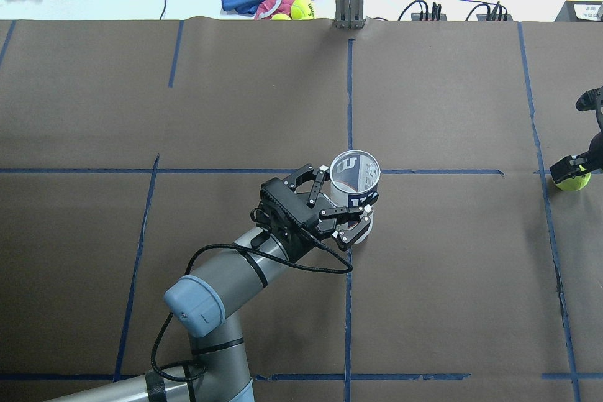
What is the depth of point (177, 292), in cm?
52.5
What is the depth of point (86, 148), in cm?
90.9
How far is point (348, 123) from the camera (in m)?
0.936
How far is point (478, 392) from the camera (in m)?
0.751
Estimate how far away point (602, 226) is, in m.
0.857
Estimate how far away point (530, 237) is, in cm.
85.4
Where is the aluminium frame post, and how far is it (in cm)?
(349, 13), 99.2 cm
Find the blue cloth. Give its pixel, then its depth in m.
(249, 7), 1.174 m
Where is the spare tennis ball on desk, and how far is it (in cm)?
(300, 9), 111.1 cm
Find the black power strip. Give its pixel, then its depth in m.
(417, 11), 1.148 m
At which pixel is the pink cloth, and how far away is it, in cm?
(264, 7), 116.8 cm
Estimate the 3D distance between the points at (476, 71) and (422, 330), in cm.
59.5
